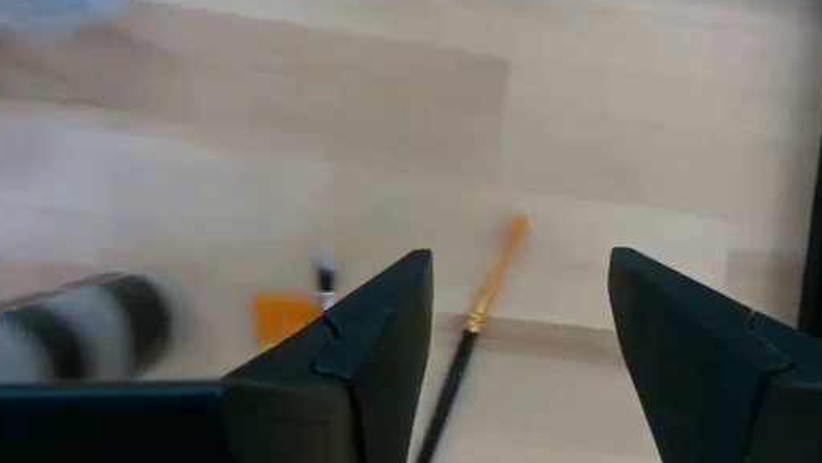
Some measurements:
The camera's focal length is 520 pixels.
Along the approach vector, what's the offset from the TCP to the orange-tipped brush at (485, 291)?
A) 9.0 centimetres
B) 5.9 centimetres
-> B)
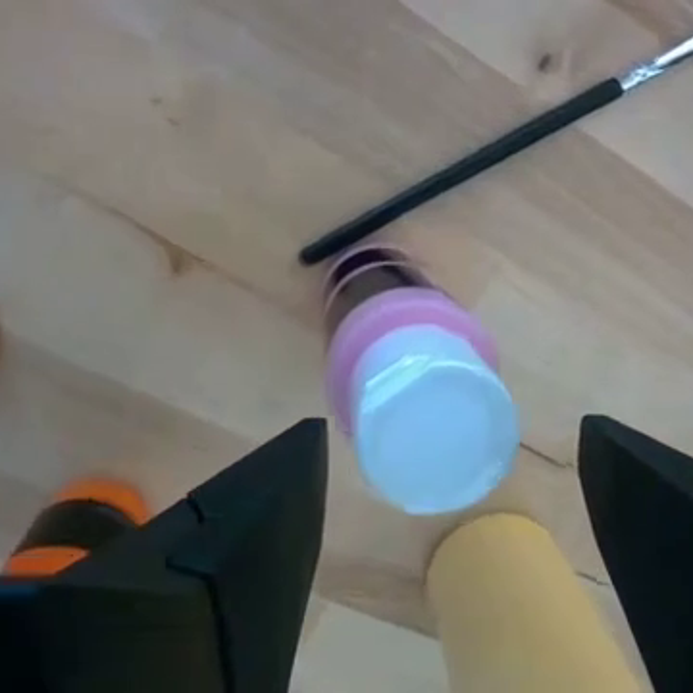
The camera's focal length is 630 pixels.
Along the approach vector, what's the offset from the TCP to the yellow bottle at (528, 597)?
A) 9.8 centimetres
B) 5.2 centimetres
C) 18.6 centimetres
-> B)
